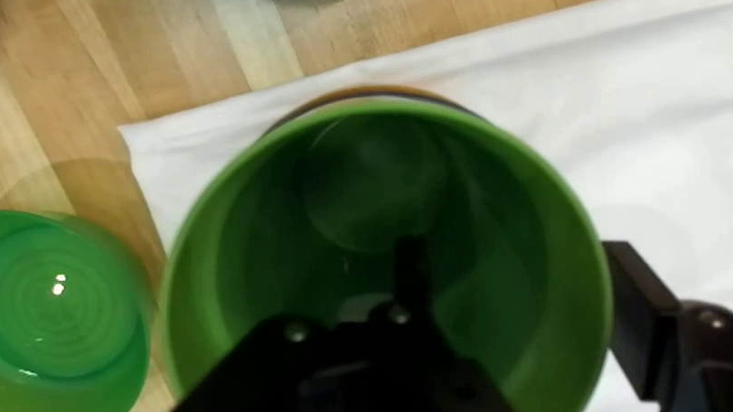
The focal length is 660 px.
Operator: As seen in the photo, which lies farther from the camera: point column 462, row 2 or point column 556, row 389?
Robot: Point column 462, row 2.
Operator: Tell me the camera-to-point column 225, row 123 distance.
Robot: Approx. 322 mm.
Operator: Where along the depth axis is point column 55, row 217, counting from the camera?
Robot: Approx. 317 mm.
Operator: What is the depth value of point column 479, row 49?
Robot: Approx. 317 mm.
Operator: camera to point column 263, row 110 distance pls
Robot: Approx. 321 mm.
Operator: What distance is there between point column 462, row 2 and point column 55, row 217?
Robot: Approx. 217 mm.
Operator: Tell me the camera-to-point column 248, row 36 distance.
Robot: Approx. 323 mm.
